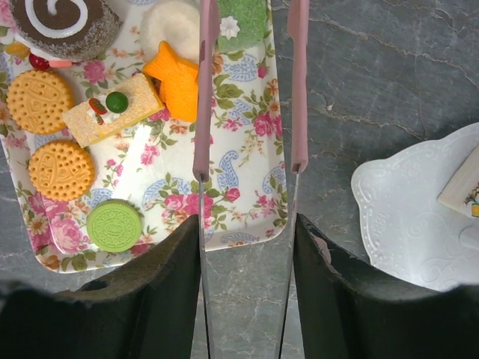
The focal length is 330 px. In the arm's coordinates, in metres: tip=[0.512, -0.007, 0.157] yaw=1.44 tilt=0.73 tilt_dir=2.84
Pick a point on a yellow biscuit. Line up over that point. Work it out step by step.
Yellow biscuit: pixel (40, 99)
Where the gripper would land: (224, 176)
Error right in the image: about -0.135 m
Error up in the image: about 0.063 m
Image right, in the arm's axes = (cos(yaw), sin(yaw)) = (cos(1.44), sin(1.44)) = (0.130, 0.991)
Image up, in the arm's axes = (-sin(yaw), cos(yaw)) = (-0.991, 0.130)
Move = error right * image right + error up * image up = -0.135 * (0.130, 0.991) + 0.063 * (-0.991, 0.130) = (-0.080, -0.126) m
Goal = tip + move = (0.512, -0.007) + (-0.080, -0.126) = (0.432, -0.133) m
Distance to move = sqrt((-0.080)^2 + (-0.126)^2) = 0.149 m
Lined up to begin with (within 0.02 m)? 0.149 >= 0.02, so no
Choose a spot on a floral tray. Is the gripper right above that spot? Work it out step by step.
Floral tray: pixel (144, 158)
Where the gripper would land: (224, 176)
Error right in the image: about -0.067 m
Error up in the image: about 0.016 m
Image right, in the arm's axes = (cos(yaw), sin(yaw)) = (cos(1.44), sin(1.44)) = (0.130, 0.991)
Image up, in the arm's axes = (-sin(yaw), cos(yaw)) = (-0.991, 0.130)
Move = error right * image right + error up * image up = -0.067 * (0.130, 0.991) + 0.016 * (-0.991, 0.130) = (-0.025, -0.064) m
Goal = tip + move = (0.512, -0.007) + (-0.025, -0.064) = (0.487, -0.071) m
Distance to move = sqrt((-0.025)^2 + (-0.064)^2) = 0.069 m
Lined up (within 0.02 m)? 0.069 >= 0.02, so no
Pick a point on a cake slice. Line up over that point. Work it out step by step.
Cake slice: pixel (474, 191)
Where the gripper would land: (224, 176)
Error right in the image: about 0.222 m
Error up in the image: about -0.015 m
Image right, in the arm's axes = (cos(yaw), sin(yaw)) = (cos(1.44), sin(1.44)) = (0.130, 0.991)
Image up, in the arm's axes = (-sin(yaw), cos(yaw)) = (-0.991, 0.130)
Move = error right * image right + error up * image up = 0.222 * (0.130, 0.991) + (-0.015) * (-0.991, 0.130) = (0.044, 0.218) m
Goal = tip + move = (0.512, -0.007) + (0.044, 0.218) = (0.556, 0.211) m
Distance to move = sqrt(0.044^2 + 0.218^2) = 0.222 m
Lined up to begin with (within 0.02 m)? 0.222 >= 0.02, so no
